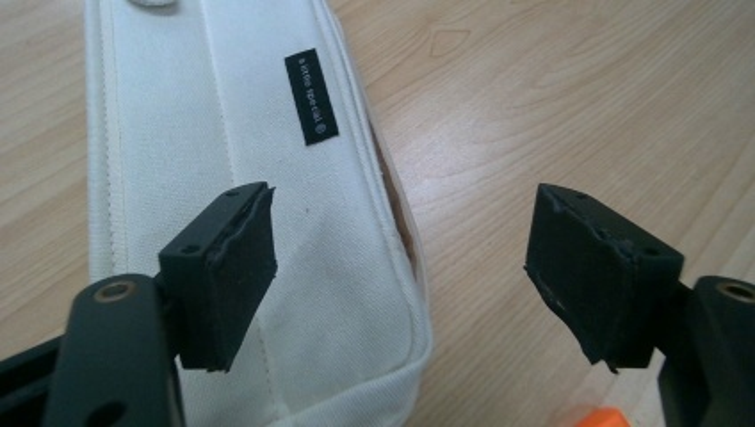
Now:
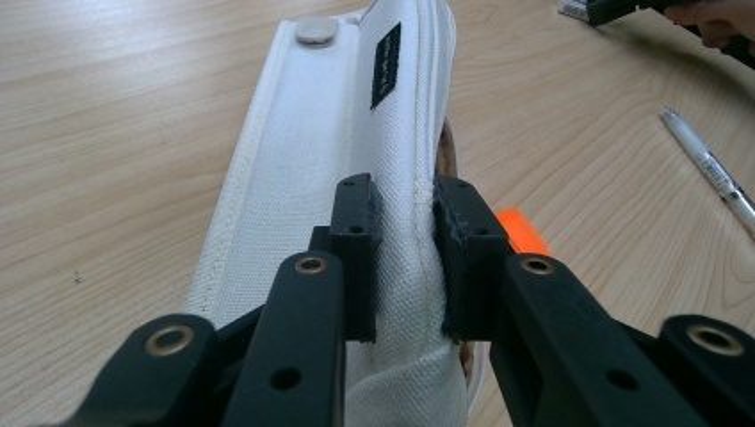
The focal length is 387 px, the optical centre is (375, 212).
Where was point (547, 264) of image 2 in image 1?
on the gripper
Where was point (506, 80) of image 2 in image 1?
[589, 118]
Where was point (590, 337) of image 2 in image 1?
on the gripper
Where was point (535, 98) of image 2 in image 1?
[634, 145]
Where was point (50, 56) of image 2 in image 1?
out of view
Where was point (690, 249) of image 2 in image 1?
out of view
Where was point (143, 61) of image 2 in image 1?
[58, 212]
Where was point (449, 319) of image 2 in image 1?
on the gripper
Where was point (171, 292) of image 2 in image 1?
out of view
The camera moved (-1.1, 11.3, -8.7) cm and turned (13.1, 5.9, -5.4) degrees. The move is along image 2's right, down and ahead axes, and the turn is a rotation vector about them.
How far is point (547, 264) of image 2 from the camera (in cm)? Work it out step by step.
Match in image 1: it moves with the camera, so can't triangulate
Depth ≈ 7.6 cm
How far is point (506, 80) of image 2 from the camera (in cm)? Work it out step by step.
Match in image 1: (589, 118)
Lens distortion: small
Without the rotation = (589, 118) rotated by (-13.1, -5.9, 5.4) degrees = (539, 228)
Parallax in y = 228 − 80 = 148 px
Pixels from centre = 228 − 212 = 16 px
Depth = (focal length × move down − pixels from centre × move ahead) ÷ parallax = (387 × 11.3 − 16 × (-8.7)) ÷ 148 = (4373.1 − (-139.2)) ÷ 148 = 4512.3 ÷ 148 = 30.5 cm
